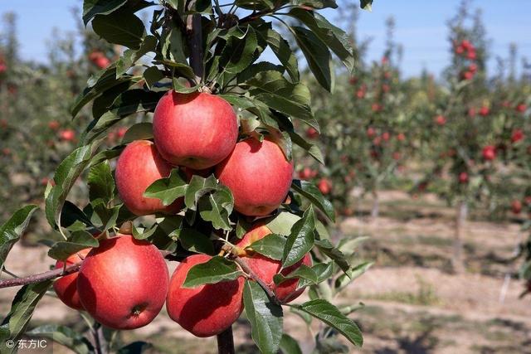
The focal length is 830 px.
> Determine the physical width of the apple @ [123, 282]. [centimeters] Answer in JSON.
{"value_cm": 8.3}
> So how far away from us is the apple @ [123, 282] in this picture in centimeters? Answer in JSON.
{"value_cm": 76.5}
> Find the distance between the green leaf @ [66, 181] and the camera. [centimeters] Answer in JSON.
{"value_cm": 79.1}
